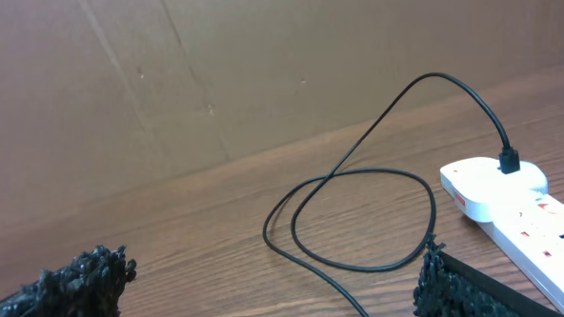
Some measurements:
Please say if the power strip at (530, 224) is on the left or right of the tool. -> right
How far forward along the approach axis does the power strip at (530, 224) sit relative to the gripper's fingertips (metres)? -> about 0.141 meters
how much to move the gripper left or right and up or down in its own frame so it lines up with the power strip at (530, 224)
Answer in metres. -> right by 0.216 meters, down by 0.093 meters
